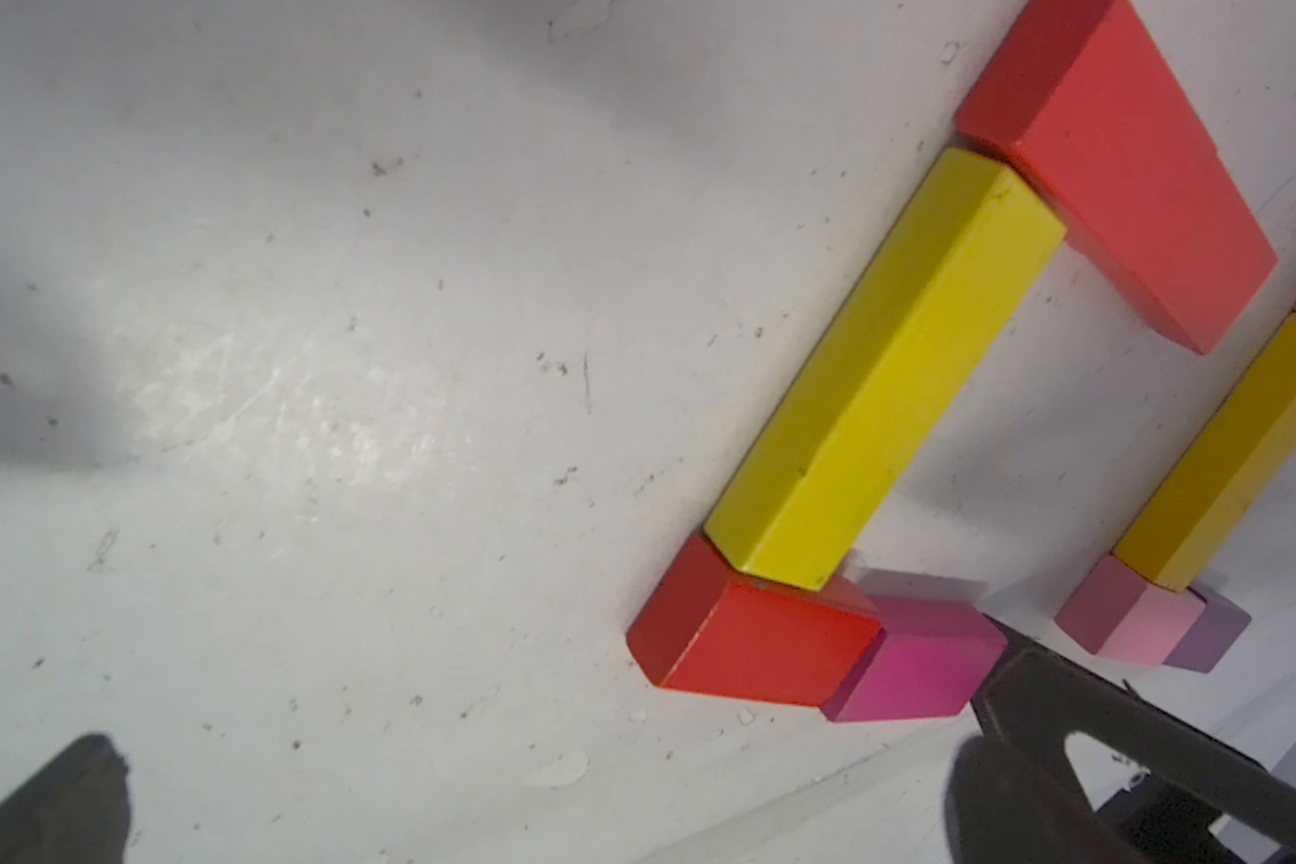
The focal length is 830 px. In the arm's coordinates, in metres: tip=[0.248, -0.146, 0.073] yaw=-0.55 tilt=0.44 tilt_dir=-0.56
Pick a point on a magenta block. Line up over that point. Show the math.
Magenta block: at (936, 650)
Spot straight below the gripper: (405, 483)
Offset right in the picture ≈ 0.136 m
Offset up in the picture ≈ -0.088 m
Picture right, in the arm's axes = (cos(yaw), sin(yaw)) = (cos(-0.55), sin(-0.55)) = (0.853, -0.523)
Picture up, in the arm's axes = (-sin(yaw), cos(yaw)) = (0.523, 0.853)
Move = offset right × picture right + offset up × picture up = 0.136 × (0.853, -0.523) + (-0.088) × (0.523, 0.853) = (0.070, -0.146) m
New position = tip + move = (0.248, -0.146) + (0.070, -0.146) = (0.318, -0.292) m
Distance to move = √(0.070² + (-0.146)²) = 0.162 m
Lined up before the move (within 0.02 m)? 0.162 ≥ 0.02, so no
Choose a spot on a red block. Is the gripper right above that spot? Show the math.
Red block: at (1075, 104)
Spot straight below the gripper: (405, 483)
Offset right in the picture ≈ 0.124 m
Offset up in the picture ≈ 0.052 m
Picture right, in the arm's axes = (cos(yaw), sin(yaw)) = (cos(-0.55), sin(-0.55)) = (0.853, -0.523)
Picture up, in the arm's axes = (-sin(yaw), cos(yaw)) = (0.523, 0.853)
Move = offset right × picture right + offset up × picture up = 0.124 × (0.853, -0.523) + 0.052 × (0.523, 0.853) = (0.133, -0.020) m
New position = tip + move = (0.248, -0.146) + (0.133, -0.020) = (0.381, -0.166) m
Distance to move = √(0.133² + (-0.020)²) = 0.134 m
Lined up (within 0.02 m)? 0.134 ≥ 0.02, so no
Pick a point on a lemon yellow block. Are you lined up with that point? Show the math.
Lemon yellow block: at (969, 247)
Spot straight below the gripper: (405, 483)
Offset right in the picture ≈ 0.107 m
Offset up in the picture ≈ 0.028 m
Picture right, in the arm's axes = (cos(yaw), sin(yaw)) = (cos(-0.55), sin(-0.55)) = (0.853, -0.523)
Picture up, in the arm's axes = (-sin(yaw), cos(yaw)) = (0.523, 0.853)
Move = offset right × picture right + offset up × picture up = 0.107 × (0.853, -0.523) + 0.028 × (0.523, 0.853) = (0.106, -0.032) m
New position = tip + move = (0.248, -0.146) + (0.106, -0.032) = (0.354, -0.178) m
Distance to move = √(0.106² + (-0.032)²) = 0.111 m
Lined up (within 0.02 m)? 0.111 ≥ 0.02, so no
